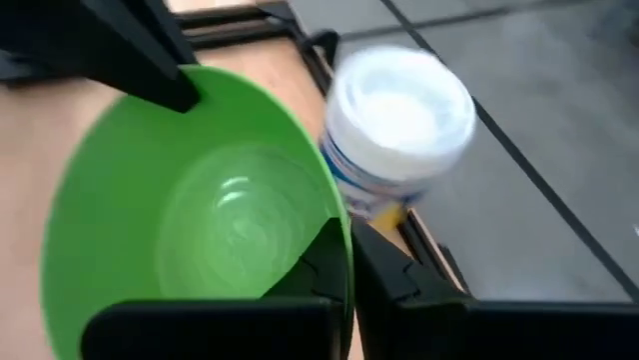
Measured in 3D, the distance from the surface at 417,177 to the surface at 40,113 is 481 millimetres.
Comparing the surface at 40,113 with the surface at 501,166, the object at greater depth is the surface at 501,166.
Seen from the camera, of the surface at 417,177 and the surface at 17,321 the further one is the surface at 17,321.
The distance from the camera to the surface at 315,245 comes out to 82 millimetres.
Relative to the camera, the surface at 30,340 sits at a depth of 293 millimetres.
